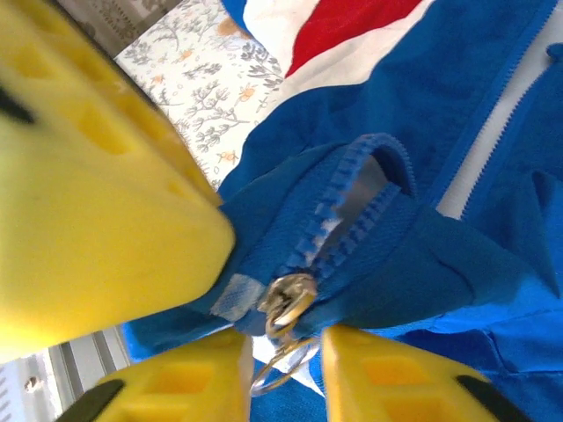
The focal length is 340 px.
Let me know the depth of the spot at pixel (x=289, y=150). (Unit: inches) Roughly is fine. The spot at pixel (x=289, y=150) sits about 10 in away.
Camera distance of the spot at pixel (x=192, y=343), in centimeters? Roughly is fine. Depth: 8 cm.
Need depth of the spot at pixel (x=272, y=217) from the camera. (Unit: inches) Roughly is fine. It's about 3 in away.
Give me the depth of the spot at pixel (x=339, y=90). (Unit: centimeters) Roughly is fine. Around 26 cm.
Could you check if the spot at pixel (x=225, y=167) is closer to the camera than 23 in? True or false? True
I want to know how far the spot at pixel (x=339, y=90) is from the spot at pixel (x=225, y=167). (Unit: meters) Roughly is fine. roughly 0.12 m
